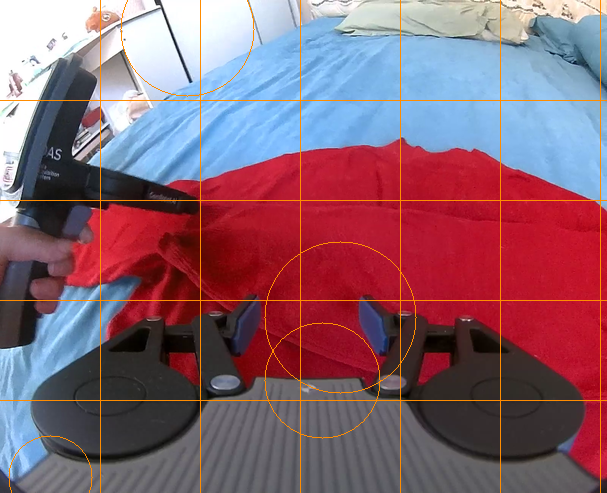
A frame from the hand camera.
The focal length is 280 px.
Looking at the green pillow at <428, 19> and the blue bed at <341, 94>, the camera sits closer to the blue bed.
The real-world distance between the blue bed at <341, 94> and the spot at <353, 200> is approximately 0.24 m.
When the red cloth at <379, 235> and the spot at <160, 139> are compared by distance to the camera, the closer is the red cloth at <379, 235>.
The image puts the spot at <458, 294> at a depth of 0.14 m.
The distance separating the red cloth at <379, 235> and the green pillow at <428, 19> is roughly 0.90 m.
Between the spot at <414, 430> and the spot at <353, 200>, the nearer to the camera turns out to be the spot at <414, 430>.
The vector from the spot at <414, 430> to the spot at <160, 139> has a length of 0.50 m.
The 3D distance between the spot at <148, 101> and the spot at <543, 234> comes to 0.94 m.
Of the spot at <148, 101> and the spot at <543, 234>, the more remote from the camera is the spot at <148, 101>.
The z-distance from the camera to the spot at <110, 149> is 0.42 m.
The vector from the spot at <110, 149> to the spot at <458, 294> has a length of 0.58 m.
